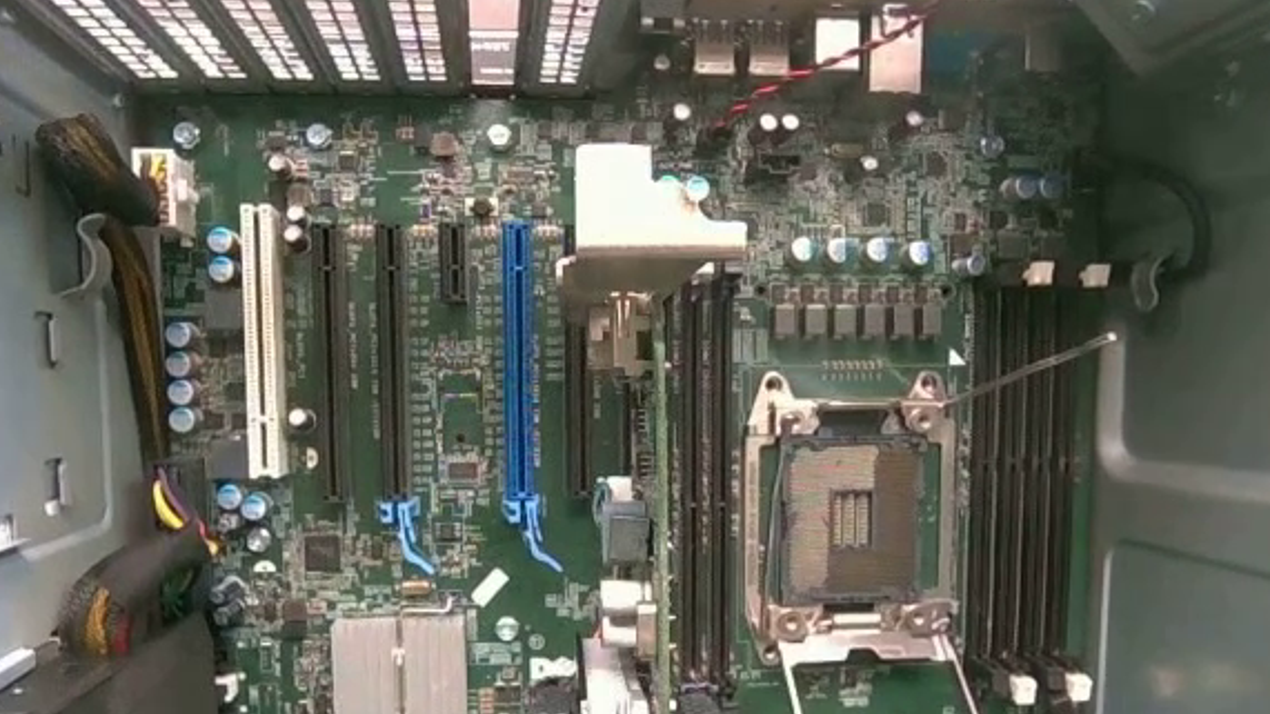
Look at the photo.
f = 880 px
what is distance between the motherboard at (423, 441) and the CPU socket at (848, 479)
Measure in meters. 0.147m
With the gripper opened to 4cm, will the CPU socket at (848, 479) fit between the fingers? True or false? false
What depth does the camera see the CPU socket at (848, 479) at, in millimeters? 305mm
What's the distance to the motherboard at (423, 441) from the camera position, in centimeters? 29.4cm
